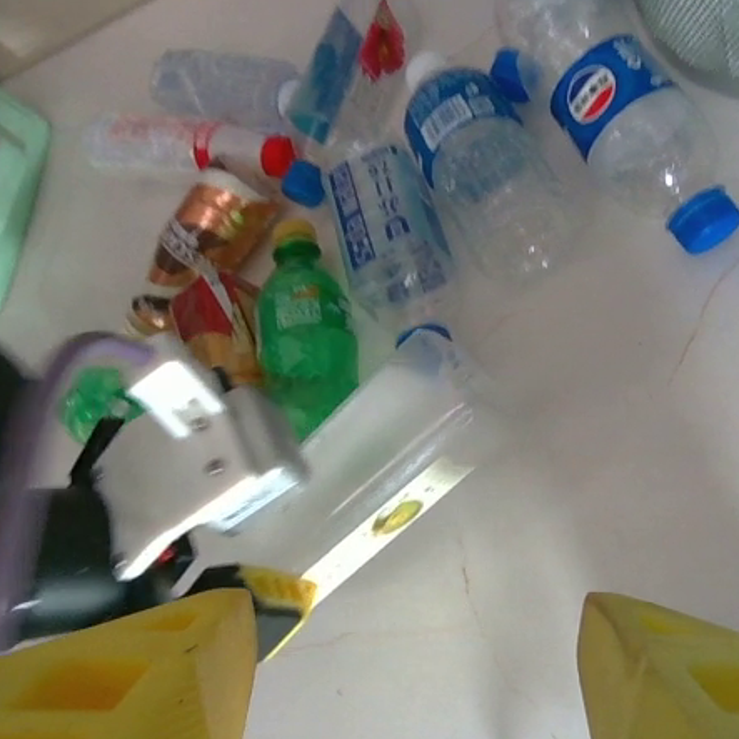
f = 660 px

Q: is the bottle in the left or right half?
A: Right.
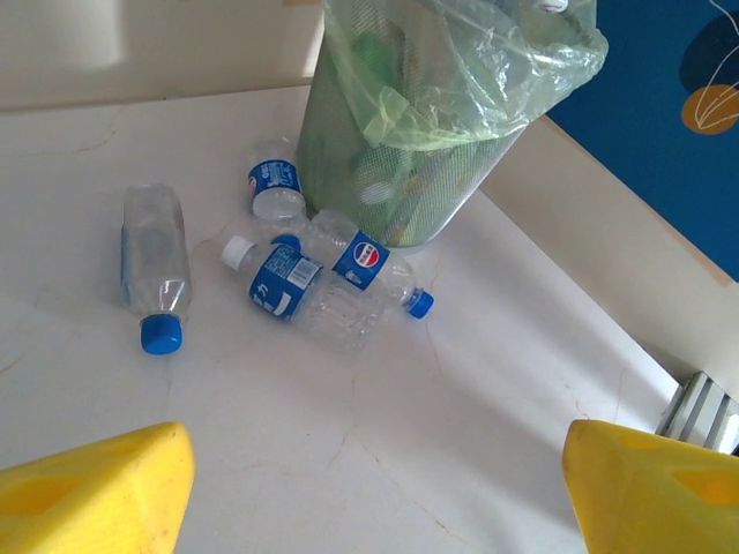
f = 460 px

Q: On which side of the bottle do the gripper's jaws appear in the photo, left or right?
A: Right.
